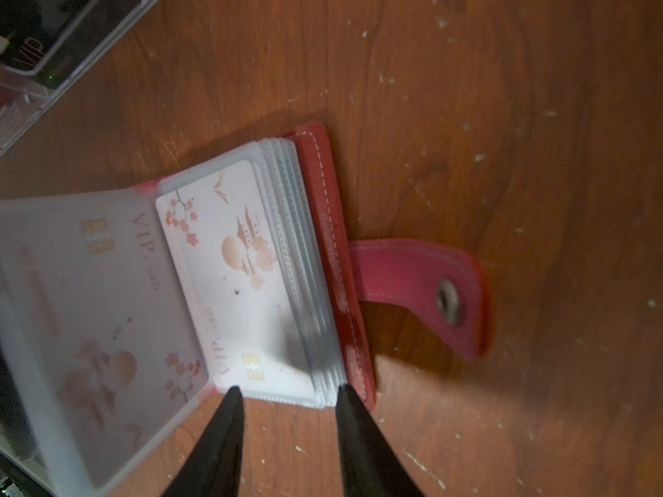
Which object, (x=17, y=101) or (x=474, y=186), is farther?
(x=17, y=101)

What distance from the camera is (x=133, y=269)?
10.0 cm

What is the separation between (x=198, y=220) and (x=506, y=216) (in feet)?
0.34

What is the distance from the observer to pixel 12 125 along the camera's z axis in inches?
5.85

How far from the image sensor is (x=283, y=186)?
3.57 inches

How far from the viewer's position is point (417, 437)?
119 mm

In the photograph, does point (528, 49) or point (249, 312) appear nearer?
point (528, 49)

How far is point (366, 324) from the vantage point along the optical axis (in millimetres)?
113

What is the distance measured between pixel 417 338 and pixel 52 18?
0.19 metres

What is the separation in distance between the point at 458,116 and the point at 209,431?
10.8cm

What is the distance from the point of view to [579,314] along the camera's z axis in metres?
0.09

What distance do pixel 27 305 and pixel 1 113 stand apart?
0.548ft

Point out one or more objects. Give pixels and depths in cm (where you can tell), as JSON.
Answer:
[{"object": "red card holder", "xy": [338, 258], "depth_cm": 10.1}, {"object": "clear acrylic rack", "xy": [7, 108]}]

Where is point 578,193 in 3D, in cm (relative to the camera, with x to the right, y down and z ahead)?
(6.5, -1.4, 8.5)

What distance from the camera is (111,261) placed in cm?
9.4

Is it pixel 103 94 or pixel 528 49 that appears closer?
pixel 528 49

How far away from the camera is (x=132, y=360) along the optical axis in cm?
9.6

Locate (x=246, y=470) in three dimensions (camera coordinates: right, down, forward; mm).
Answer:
(-49, 120, 158)
